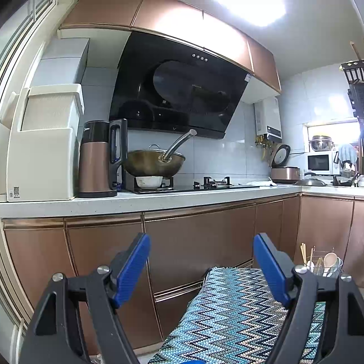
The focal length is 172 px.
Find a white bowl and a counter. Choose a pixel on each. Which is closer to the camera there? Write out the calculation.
White bowl: pixel (149, 182), depth ≈ 65.0 cm
Counter: pixel (149, 200), depth ≈ 53.3 cm
Comparison: 53.3 < 65.0
Closer to the camera: counter
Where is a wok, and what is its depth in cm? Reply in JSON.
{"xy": [154, 165], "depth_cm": 72.7}
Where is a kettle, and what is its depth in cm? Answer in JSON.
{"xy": [98, 160], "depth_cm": 48.3}
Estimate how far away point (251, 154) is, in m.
1.666
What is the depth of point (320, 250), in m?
1.029
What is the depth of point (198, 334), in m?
0.333
